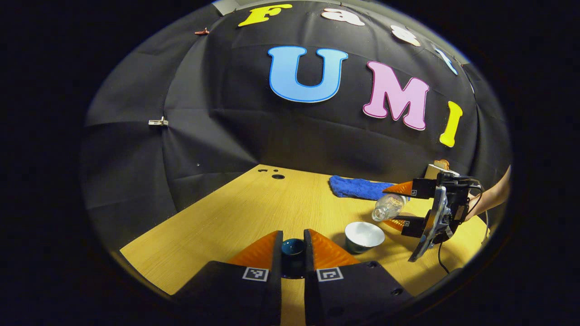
(1) Need the farther of the spot at <373, 106> and the dark teacup lid seen at <292, 248> from the camera.
Solution: The farther one is the spot at <373, 106>.
(2) For this image, is the camera closer to the blue cloth seen at <358, 187> or not, when compared with the open teacup seen at <364, 235>? Yes or no?
Solution: no
(3) Compare the depth of the counter seen at <253, 203> and the spot at <362, 248>; which is closer to the camera?
Solution: That's the spot at <362, 248>.
(4) Hey, which is nearer the camera, the spot at <323, 256> or the spot at <365, 190>?
Solution: Should be the spot at <323, 256>.
(5) What's the 3D distance the spot at <373, 106> to the counter seen at <253, 203>, in centimetres?
Solution: roughly 59.9 cm
(6) Which of the spot at <406, 173> and the spot at <347, 262> is the camera farther from?
Solution: The spot at <406, 173> is further.
(7) Distance of the open teacup seen at <364, 235> relative to the blue cloth seen at <358, 187>, in centimetres?
Solution: They're about 30.0 cm apart.
